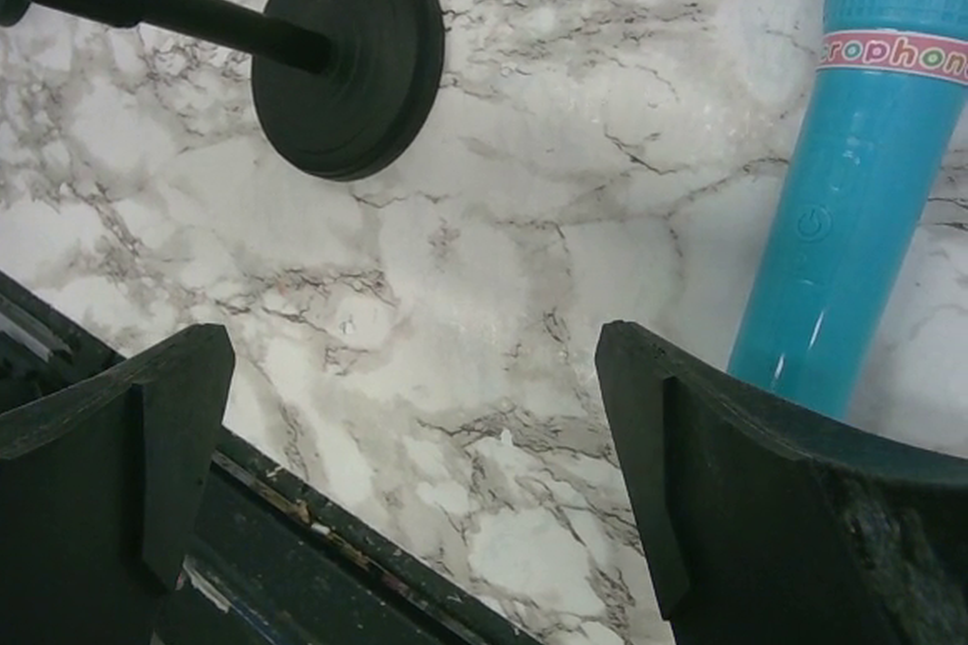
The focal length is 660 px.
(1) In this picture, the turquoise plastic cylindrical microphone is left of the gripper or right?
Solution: right
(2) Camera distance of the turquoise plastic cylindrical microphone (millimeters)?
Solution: 155
